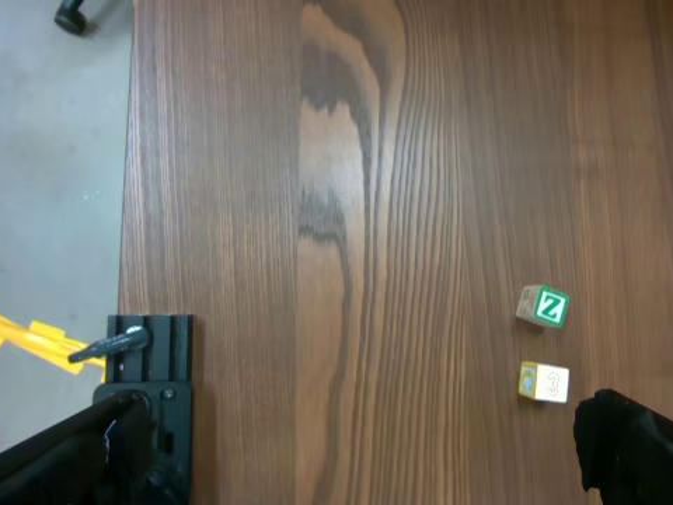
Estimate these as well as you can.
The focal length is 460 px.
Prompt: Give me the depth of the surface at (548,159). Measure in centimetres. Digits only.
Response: 43.7

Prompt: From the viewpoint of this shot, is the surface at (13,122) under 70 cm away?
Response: yes

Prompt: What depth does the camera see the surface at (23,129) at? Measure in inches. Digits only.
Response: 15.4

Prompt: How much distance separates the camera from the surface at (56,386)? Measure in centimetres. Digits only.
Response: 37.0

